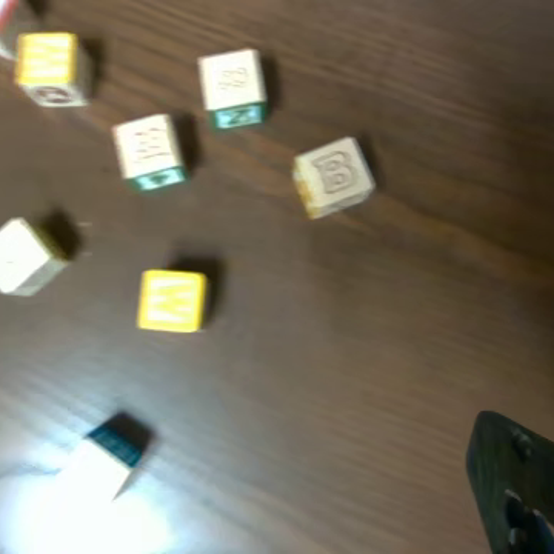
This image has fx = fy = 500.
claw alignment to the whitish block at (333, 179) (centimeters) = right 6.1, up 1.0
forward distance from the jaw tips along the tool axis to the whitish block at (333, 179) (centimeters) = 17.8
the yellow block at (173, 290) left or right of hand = left
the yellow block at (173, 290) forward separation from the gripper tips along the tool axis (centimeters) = 15.8
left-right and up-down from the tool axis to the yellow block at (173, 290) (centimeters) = left 2.0, down 4.2
